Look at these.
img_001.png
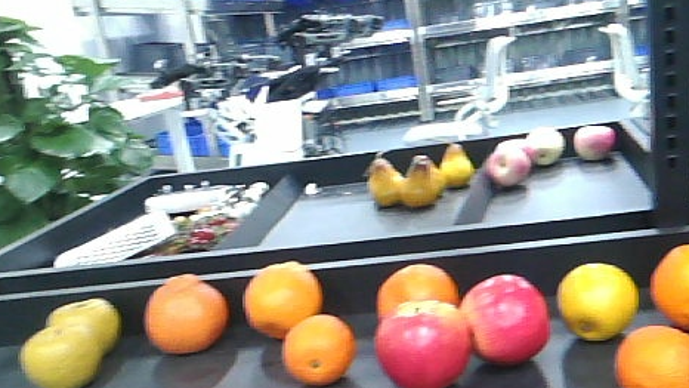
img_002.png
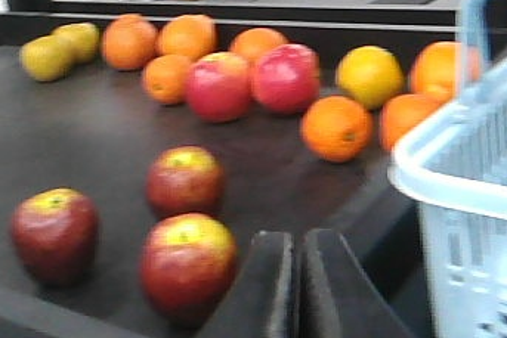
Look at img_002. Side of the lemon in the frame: left.
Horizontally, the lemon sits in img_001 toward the right.
